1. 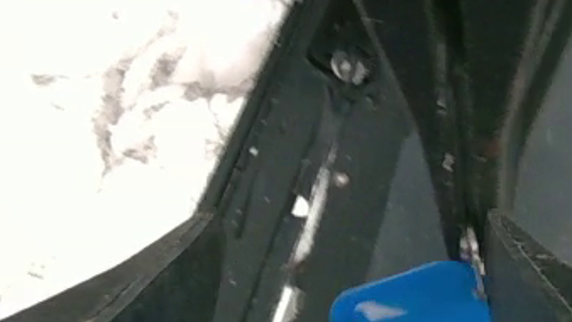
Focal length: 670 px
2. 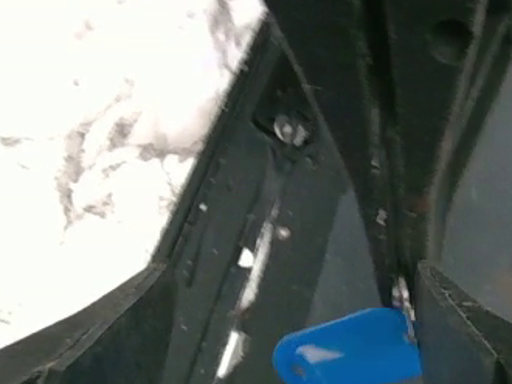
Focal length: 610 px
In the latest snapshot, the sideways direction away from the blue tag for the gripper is left.
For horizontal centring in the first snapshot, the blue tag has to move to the left.
